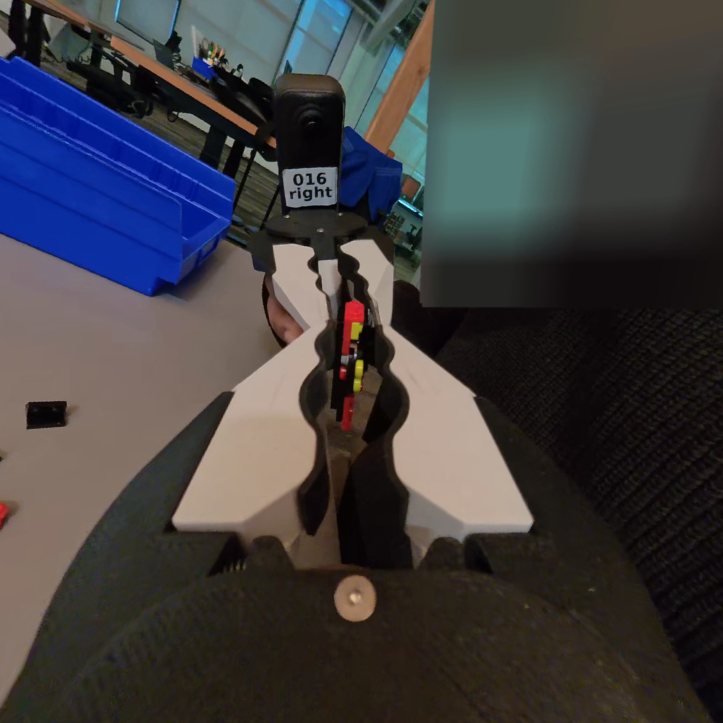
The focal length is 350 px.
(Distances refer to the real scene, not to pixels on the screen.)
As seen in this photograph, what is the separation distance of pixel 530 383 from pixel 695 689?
13.4 cm

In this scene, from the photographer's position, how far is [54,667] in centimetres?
4.7

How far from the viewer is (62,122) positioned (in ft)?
1.34

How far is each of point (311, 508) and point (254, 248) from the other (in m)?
0.19

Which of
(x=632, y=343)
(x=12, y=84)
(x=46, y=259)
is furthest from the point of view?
(x=12, y=84)

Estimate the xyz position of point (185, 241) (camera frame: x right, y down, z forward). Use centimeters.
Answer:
(-18.5, -12.6, 36.7)

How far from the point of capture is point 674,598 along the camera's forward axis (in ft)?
0.41

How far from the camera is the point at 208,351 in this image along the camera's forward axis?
1.046ft

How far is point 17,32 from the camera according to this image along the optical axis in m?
2.65

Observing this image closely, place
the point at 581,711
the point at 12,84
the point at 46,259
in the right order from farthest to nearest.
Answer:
the point at 12,84 > the point at 46,259 > the point at 581,711

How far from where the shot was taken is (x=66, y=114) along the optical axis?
40.5 cm

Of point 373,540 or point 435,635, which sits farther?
point 373,540

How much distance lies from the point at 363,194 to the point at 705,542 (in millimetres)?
2546

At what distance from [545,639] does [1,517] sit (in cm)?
20.7

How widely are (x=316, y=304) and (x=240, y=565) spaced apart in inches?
4.99

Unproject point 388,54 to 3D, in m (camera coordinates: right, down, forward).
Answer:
(0.384, -4.246, 4.813)

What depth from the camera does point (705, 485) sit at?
0.13 m

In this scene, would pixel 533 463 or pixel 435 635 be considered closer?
pixel 435 635

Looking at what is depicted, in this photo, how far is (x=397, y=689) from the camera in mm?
42

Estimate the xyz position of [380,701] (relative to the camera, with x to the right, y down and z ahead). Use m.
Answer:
(0.002, 0.040, 0.041)

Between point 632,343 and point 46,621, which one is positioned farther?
point 632,343

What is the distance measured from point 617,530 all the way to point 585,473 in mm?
26

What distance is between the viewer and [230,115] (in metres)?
1.34
